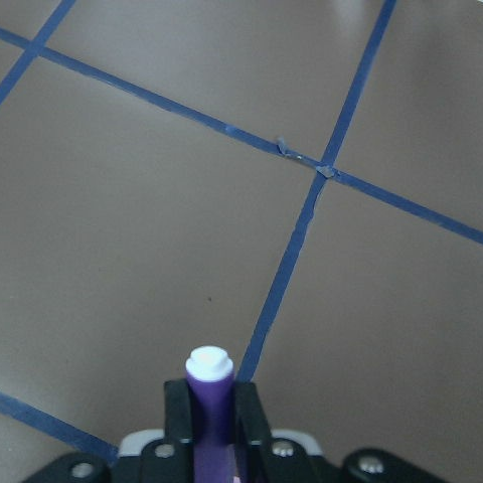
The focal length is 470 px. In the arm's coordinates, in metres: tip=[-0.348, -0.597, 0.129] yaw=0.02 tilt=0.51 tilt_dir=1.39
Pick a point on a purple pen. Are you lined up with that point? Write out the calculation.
Purple pen: at (209, 407)
Where the gripper would land: (173, 419)
Error right in the picture ≈ -0.005 m, after correcting for the viewing angle (in raw pixels, the point is right of the landing spot)
Error up in the picture ≈ 0.000 m
Picture right, in the arm's axes = (cos(yaw), sin(yaw)) = (cos(0.02), sin(0.02)) = (1.000, 0.020)
Picture up, in the arm's axes = (-sin(yaw), cos(yaw)) = (-0.020, 1.000)
Move = error right × picture right + error up × picture up = -0.005 × (1.000, 0.020) + 0.000 × (-0.020, 1.000) = (-0.005, 0.000) m
Goal = tip + move = (-0.348, -0.597) + (-0.005, 0.000) = (-0.353, -0.597) m
Distance to move = √((-0.005)² + 0.000²) = 0.005 m
Lined up (within 0.02 m)? 0.005 < 0.02, so yes
